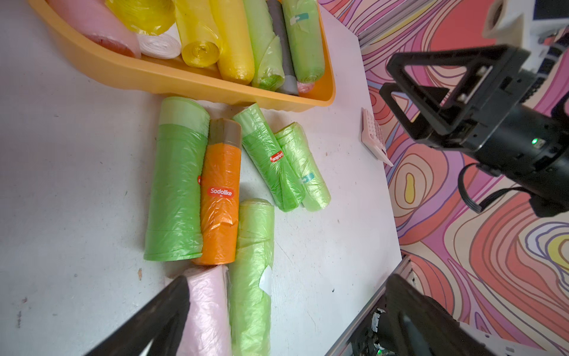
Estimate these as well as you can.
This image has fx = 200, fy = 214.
Would pushing the pink roll at pixel [87, 15] away from the light green roll at pixel [291, 137] send it rightward in this image? no
Would rotating the camera to the right push the pink roll at pixel [87, 15] further from the centre of view? yes
